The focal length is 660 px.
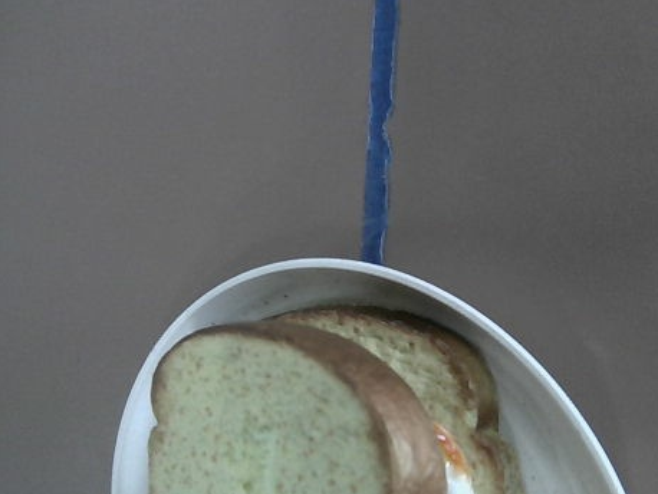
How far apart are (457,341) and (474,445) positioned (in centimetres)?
3.1

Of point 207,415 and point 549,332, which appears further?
point 549,332

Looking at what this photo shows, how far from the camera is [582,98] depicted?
0.21 m

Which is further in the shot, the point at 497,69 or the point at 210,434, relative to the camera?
the point at 497,69

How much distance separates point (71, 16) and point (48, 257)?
0.12m

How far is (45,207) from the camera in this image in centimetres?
34.3

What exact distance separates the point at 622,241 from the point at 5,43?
1.072ft

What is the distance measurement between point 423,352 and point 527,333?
38mm

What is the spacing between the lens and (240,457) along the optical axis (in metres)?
0.16

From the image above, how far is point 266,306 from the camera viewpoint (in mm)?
242

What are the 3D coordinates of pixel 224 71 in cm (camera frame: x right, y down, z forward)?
(-4.3, -7.3, 28.2)

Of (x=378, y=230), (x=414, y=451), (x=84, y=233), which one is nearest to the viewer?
(x=414, y=451)

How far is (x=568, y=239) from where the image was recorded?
20.8 centimetres

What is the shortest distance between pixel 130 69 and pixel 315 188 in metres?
0.12

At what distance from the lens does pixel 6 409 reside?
360mm

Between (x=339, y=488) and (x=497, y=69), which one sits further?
(x=497, y=69)

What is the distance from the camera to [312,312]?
0.739 feet

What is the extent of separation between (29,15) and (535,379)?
312 mm

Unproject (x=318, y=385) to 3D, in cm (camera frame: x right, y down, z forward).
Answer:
(-0.2, 3.1, 14.7)

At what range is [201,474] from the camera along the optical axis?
0.16 m

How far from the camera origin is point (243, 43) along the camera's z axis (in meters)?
0.28

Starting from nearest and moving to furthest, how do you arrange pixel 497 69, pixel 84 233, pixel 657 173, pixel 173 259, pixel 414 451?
1. pixel 414 451
2. pixel 657 173
3. pixel 497 69
4. pixel 173 259
5. pixel 84 233

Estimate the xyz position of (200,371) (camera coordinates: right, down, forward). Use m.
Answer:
(-0.031, 0.030, 0.161)
